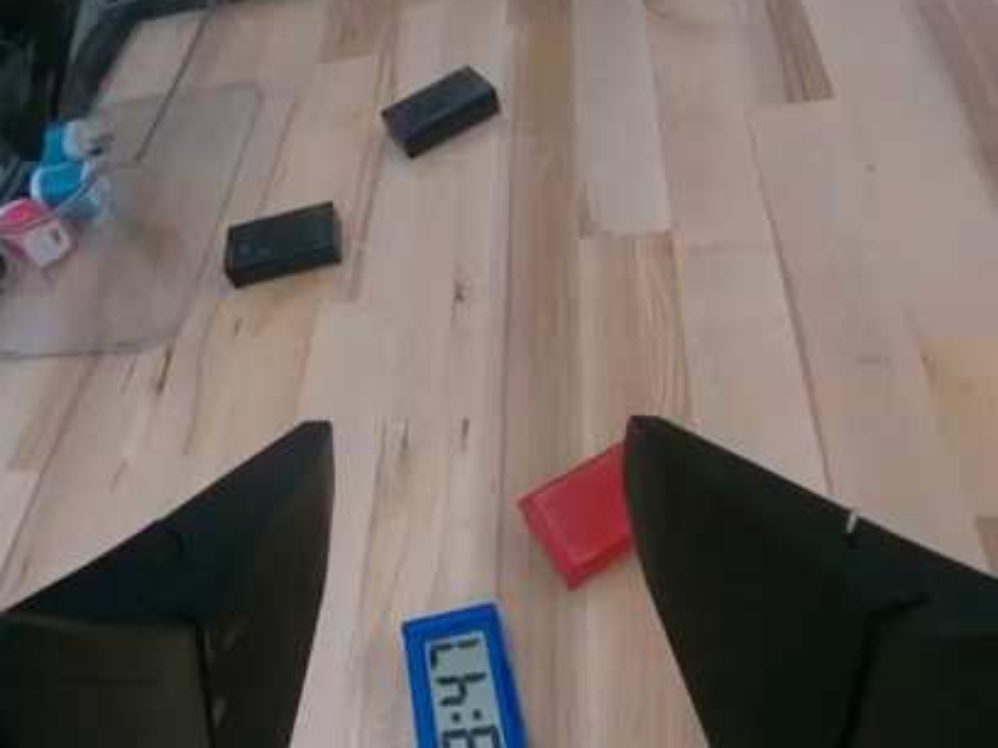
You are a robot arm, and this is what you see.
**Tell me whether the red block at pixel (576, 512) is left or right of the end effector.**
right

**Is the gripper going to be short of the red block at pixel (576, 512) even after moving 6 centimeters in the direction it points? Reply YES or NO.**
YES

